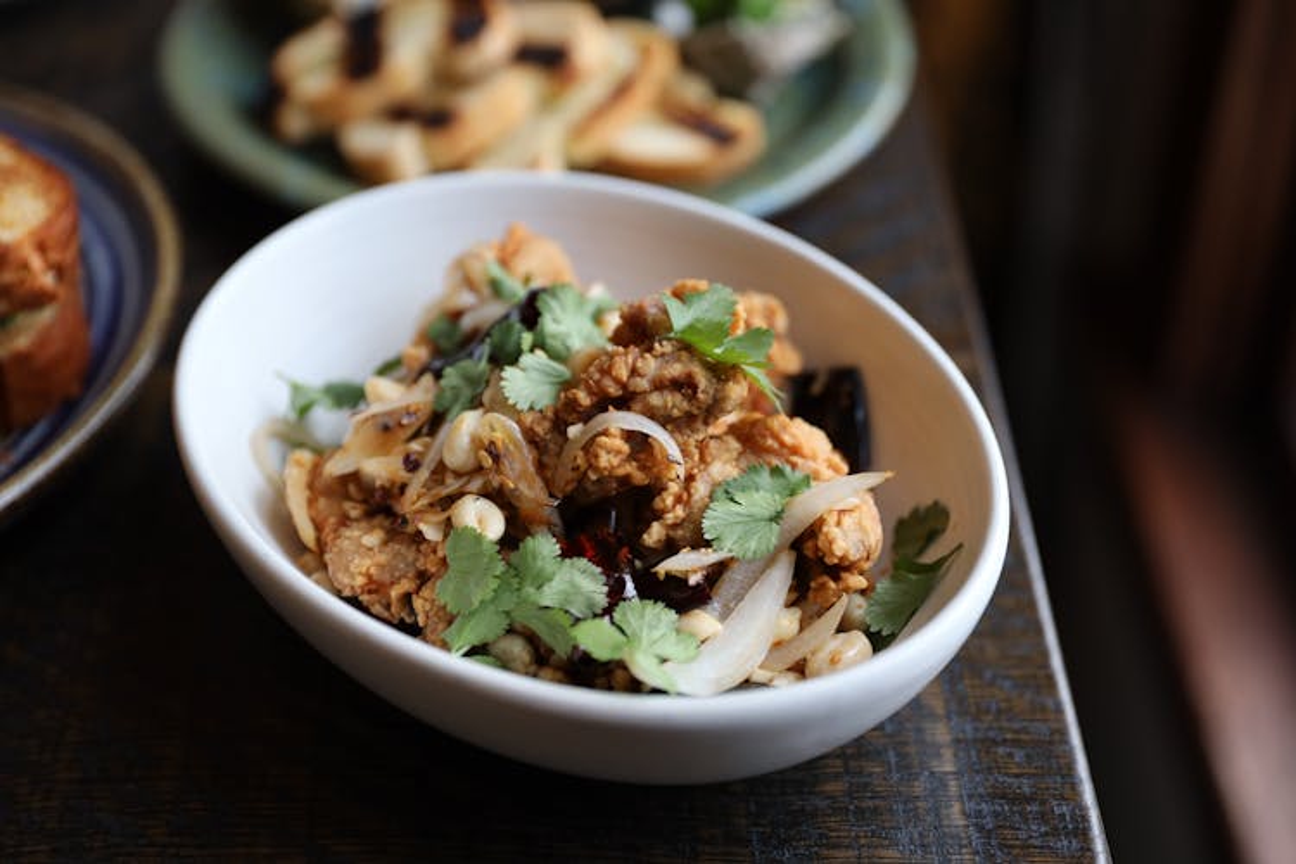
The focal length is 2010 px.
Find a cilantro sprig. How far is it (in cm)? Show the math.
Pixel: (515, 590)
Edges: (438, 584), (605, 597)
Size in pixels = sqrt((605 - 438)^2 + (597 - 584)^2) = 168 px
Real size: about 3.3 cm
Depth = focal length * real size / size in pixels = 2010 * 3.3 / 168 = 39.5 cm
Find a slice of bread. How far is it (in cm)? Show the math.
Pixel: (688, 139)
Edges: (603, 154), (764, 125)
Size in pixels = sqrt((764 - 603)^2 + (154 - 125)^2) = 164 px
Real size: about 5.0 cm
Depth = focal length * real size / size in pixels = 2010 * 5.0 / 164 = 61.3 cm
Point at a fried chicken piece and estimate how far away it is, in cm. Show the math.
Pixel: (640, 393)
Edges: (540, 457), (735, 368)
Size in pixels = sqrt((735 - 540)^2 + (457 - 368)^2) = 214 px
Real size: about 4.3 cm
Depth = focal length * real size / size in pixels = 2010 * 4.3 / 214 = 40.4 cm
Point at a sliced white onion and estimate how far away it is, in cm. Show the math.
Pixel: (788, 534)
Edges: (705, 609), (890, 472)
Size in pixels = sqrt((890 - 705)^2 + (609 - 472)^2) = 230 px
Real size: about 4.6 cm
Depth = focal length * real size / size in pixels = 2010 * 4.6 / 230 = 40.2 cm
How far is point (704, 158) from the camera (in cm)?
60.8
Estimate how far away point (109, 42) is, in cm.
69.6
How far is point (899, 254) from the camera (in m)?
0.59
